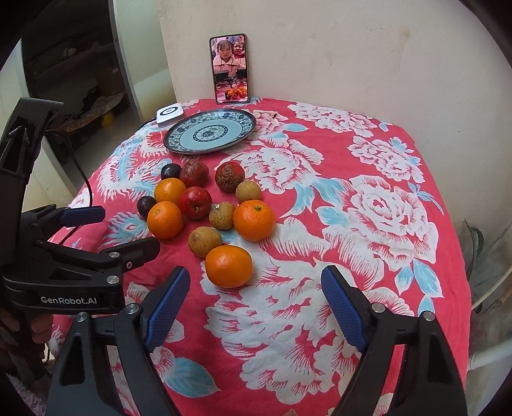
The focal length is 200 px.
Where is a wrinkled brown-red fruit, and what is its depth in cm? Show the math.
Location: (230, 173)
Edge pixels: (219, 187), (238, 164)
Apparent span = sqrt((238 - 219)^2 + (187 - 164)^2) = 30 px
Actual span: about 3.0 cm
Distance from the camera = focal length * actual span / apparent span = 200 * 3.0 / 30 = 20.0 cm
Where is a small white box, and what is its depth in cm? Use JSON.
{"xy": [169, 114], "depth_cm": 34.0}
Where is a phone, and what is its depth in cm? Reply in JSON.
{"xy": [228, 51], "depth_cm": 29.2}
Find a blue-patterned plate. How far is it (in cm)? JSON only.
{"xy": [212, 130], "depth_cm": 29.4}
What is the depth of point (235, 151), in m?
0.258
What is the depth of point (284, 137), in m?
0.274
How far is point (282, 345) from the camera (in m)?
0.113
